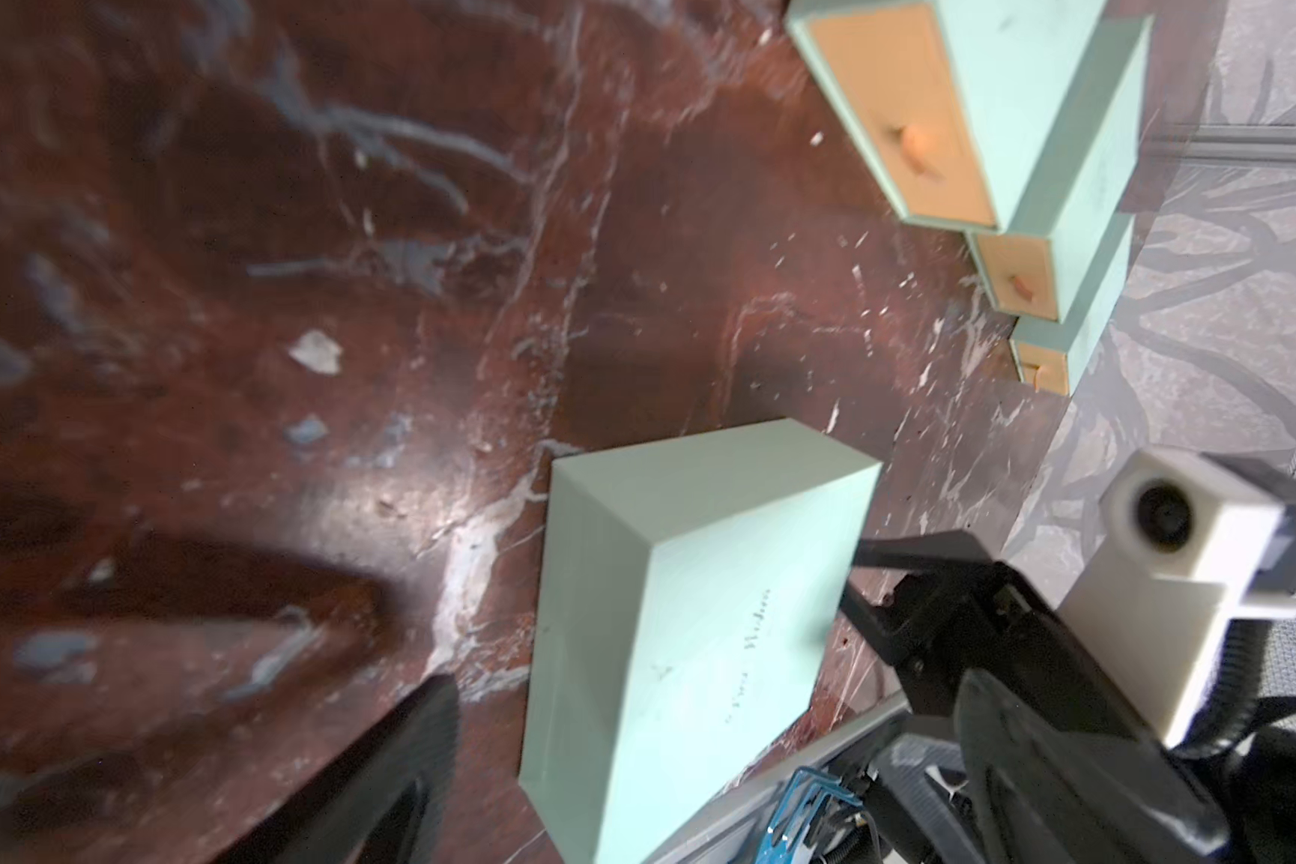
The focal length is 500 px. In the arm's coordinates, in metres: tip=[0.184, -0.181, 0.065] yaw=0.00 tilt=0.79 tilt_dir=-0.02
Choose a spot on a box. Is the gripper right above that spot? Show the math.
Box: at (673, 626)
Going straight down, the gripper lands at: (663, 656)
Gap right in the picture ≈ 0.003 m
Gap up in the picture ≈ 0.005 m
Picture right, in the arm's axes = (cos(yaw), sin(yaw)) = (cos(0.00), sin(0.00)) = (1.000, 0.000)
Picture up, in the arm's axes = (-sin(yaw), cos(yaw)) = (0.000, 1.000)
Move = gap right * picture right + gap up * picture up = 0.003 * (1.000, 0.000) + 0.005 * (0.000, 1.000) = (0.003, 0.005) m
Goal = tip + move = (0.184, -0.181) + (0.003, 0.005) = (0.187, -0.176) m
Distance to move = sqrt(0.003^2 + 0.005^2) = 0.006 m
Lined up (within 0.02 m)? 0.006 < 0.02, so yes
